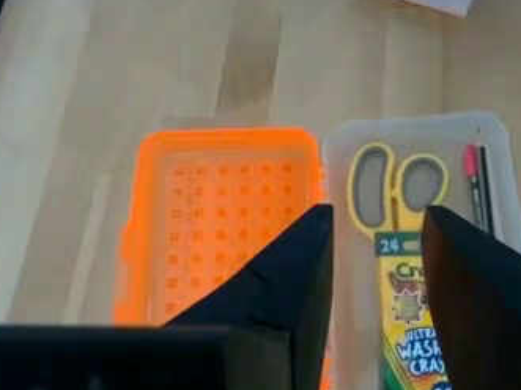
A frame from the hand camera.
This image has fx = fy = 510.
### Suppose the yellow-green crayon box at pixel (411, 329) gets nudged to the left in the picture; would it end up more centred?
yes

### After spinning the image half a turn, is the yellow-handled scissors at pixel (395, 187) on the left-hand side?
yes

